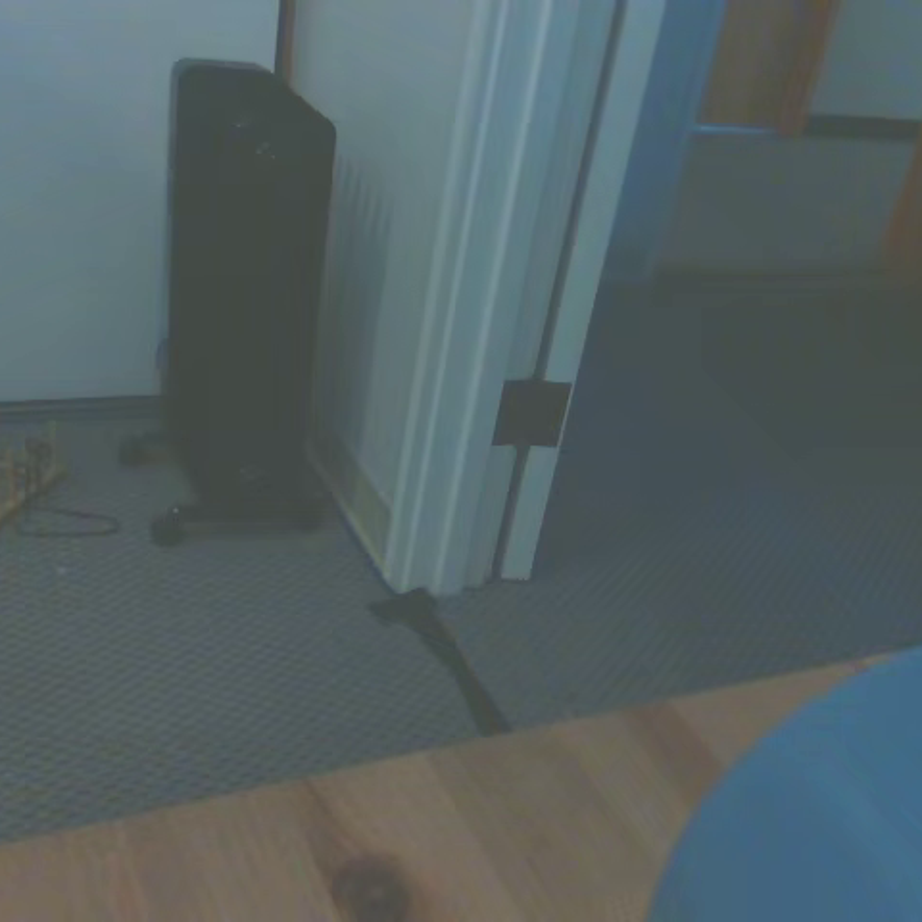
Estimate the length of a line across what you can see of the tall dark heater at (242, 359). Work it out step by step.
Real span: about 70.5 cm
Opposite edges: (235, 520), (256, 68)
Apparent span = sqrt((256 - 235)^2 + (520 - 68)^2) = 452 px
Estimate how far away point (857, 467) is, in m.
2.486
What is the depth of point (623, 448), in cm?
240.0
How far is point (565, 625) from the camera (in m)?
1.824
